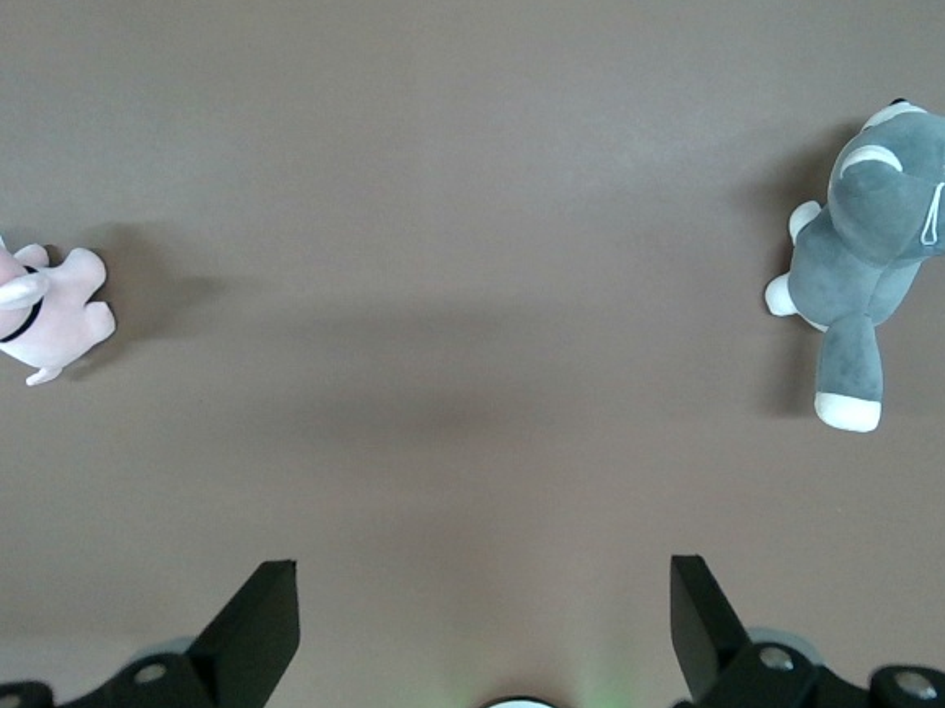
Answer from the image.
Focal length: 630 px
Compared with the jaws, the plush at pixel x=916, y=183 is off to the right.
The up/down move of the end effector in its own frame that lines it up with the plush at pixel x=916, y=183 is 137mm up.
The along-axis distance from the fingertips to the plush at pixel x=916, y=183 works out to 308mm.
